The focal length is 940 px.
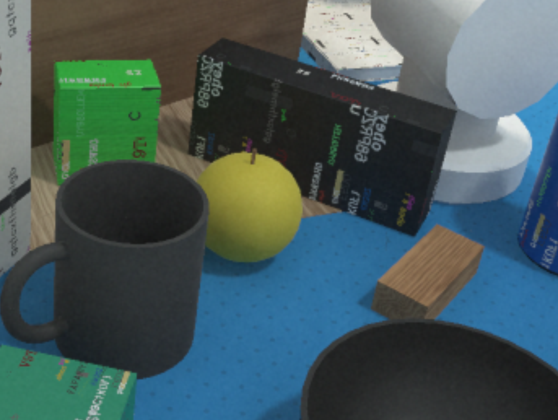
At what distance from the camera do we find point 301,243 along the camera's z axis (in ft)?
2.11

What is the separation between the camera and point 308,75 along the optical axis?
0.66 m

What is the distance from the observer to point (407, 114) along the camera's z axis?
0.63 metres

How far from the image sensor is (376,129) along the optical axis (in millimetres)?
635

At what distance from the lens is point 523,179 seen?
0.75 metres

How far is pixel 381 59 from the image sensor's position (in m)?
0.87

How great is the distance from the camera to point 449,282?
1.944 ft

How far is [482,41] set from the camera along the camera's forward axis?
2.086 feet

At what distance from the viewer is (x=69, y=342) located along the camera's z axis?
0.51m
